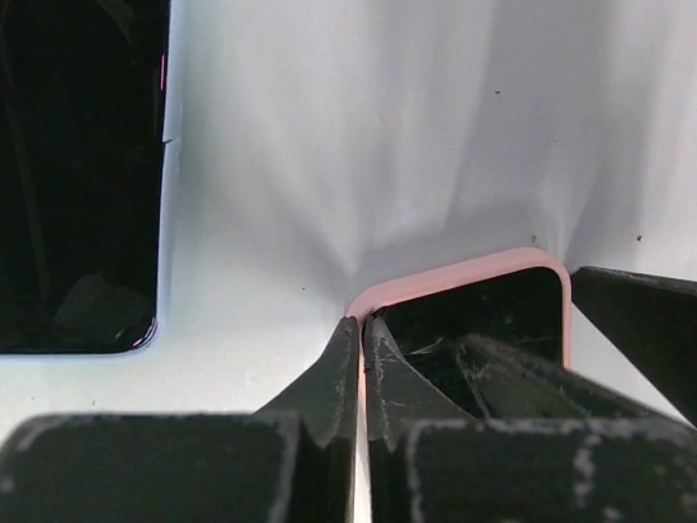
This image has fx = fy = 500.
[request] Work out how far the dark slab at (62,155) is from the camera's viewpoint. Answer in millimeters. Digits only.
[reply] 117
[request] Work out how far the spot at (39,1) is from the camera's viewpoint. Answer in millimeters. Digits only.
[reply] 105
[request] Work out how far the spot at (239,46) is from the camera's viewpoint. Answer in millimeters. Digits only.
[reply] 127
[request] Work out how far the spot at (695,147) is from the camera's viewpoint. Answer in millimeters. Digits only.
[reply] 168
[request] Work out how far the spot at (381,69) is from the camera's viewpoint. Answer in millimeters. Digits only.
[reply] 136
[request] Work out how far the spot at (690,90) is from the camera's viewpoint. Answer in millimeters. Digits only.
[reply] 160
